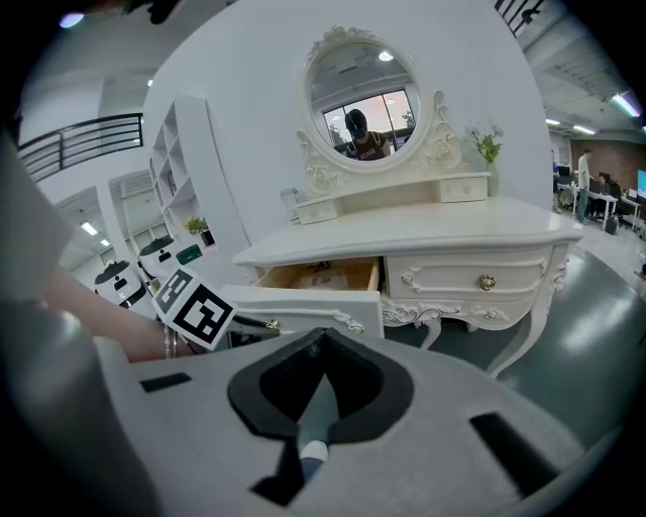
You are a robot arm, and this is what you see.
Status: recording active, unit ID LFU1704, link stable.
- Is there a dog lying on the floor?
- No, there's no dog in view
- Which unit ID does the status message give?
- The unit ID is LFU1704.
- Depth estimate for pixel (x=262, y=302), please. In centimeters, please.
- 28.4cm
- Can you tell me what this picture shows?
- A wide-angle gripper camera view shows an ornate white dressing table with an oval mirror and an open drawer, with an office-like space in the background.
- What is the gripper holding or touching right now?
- A slim grey-blue object with a pale band
- Is it the open drawer at (x=314, y=304) or pixel (x=253, y=121) that's closer to the camera?
- the open drawer at (x=314, y=304)
